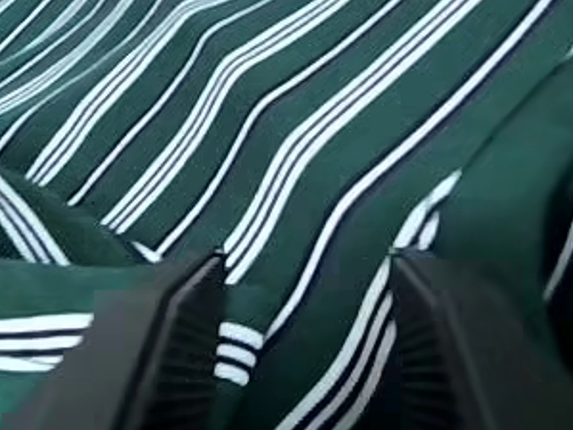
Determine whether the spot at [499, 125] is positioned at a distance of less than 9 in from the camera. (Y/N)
Y
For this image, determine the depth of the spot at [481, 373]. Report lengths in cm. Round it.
It's 6 cm away.
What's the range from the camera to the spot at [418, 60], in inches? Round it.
The spot at [418, 60] sits about 6 in away.
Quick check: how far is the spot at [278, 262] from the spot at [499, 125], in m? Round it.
About 0.05 m apart.
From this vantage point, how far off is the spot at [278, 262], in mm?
About 121 mm from the camera.
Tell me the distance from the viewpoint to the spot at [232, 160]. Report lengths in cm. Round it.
The camera is 15 cm from the spot at [232, 160].
